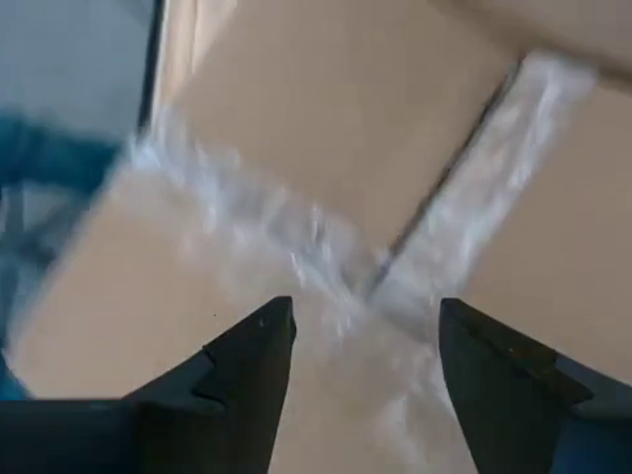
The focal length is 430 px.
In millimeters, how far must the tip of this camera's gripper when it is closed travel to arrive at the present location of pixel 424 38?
160

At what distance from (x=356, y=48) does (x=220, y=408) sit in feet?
0.680

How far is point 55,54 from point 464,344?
6.492 ft

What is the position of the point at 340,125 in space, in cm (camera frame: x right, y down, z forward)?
(1.3, -5.7, 22.0)

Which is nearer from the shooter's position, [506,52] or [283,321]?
[283,321]

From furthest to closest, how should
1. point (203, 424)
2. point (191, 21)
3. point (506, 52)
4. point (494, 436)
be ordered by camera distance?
1. point (191, 21)
2. point (506, 52)
3. point (494, 436)
4. point (203, 424)

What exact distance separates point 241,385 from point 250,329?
0.020 meters

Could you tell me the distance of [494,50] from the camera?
199 millimetres

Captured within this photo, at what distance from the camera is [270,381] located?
8.1cm

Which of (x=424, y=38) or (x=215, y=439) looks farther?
(x=424, y=38)

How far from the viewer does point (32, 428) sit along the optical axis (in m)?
0.035

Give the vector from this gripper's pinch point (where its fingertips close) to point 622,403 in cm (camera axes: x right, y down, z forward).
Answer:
(2.9, 0.3, -5.2)

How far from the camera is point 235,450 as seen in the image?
0.061m

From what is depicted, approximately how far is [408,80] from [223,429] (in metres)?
0.195

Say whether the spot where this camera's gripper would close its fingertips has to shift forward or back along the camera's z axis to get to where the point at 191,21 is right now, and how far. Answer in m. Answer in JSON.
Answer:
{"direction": "forward", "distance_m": 0.452}

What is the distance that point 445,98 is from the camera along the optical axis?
204 mm

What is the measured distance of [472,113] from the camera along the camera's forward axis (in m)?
0.200

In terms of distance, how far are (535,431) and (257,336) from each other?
4.9 cm

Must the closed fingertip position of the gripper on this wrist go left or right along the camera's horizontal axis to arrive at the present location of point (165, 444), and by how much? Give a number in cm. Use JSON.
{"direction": "left", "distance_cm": 2.6}

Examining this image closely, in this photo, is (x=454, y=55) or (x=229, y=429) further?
(x=454, y=55)

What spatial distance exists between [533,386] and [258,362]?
1.71 inches

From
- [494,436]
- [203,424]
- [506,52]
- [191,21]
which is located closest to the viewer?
[203,424]

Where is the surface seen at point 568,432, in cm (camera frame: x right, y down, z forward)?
(3.4, 2.7, 5.7)

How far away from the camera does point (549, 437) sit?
2.39 inches

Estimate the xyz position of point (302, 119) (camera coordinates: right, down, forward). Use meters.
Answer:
(-0.007, -0.063, 0.228)

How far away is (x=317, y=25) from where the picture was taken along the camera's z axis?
0.751 feet

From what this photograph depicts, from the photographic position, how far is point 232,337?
7.9 cm
